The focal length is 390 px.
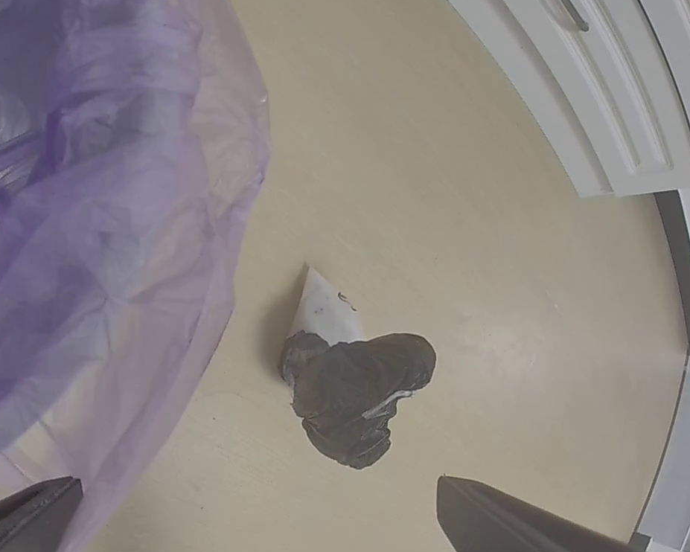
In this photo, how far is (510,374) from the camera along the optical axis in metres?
0.623

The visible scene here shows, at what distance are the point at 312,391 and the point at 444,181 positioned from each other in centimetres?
36.2

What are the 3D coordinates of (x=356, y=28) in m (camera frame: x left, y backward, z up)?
(-0.026, -0.455, 0.314)

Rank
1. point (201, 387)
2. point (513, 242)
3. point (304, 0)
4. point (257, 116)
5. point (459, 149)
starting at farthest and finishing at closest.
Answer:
point (513, 242) > point (459, 149) > point (304, 0) > point (257, 116) > point (201, 387)

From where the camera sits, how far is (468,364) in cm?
55.4

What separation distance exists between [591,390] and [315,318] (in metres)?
0.827

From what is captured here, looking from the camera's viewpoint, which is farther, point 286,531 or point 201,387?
point 286,531

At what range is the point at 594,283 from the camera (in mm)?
847

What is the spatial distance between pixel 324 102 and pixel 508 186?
14.14 inches

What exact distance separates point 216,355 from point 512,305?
484mm

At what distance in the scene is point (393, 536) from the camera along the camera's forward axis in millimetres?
478

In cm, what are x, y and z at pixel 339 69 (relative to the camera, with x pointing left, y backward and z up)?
(-0.2, -43.5, 24.4)

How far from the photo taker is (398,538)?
19.06 inches

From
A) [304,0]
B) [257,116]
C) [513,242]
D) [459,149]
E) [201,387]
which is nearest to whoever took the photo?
[201,387]

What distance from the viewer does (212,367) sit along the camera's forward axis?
33.6 centimetres

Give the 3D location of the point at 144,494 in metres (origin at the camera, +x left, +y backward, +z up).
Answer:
(0.178, -0.292, -0.204)

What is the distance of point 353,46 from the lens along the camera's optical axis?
0.449m

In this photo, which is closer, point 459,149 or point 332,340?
point 332,340

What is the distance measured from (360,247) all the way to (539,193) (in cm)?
43.7

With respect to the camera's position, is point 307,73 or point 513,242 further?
point 513,242

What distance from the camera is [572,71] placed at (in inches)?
22.24

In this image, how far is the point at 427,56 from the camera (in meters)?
0.530

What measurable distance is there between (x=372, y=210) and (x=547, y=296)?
0.436 m
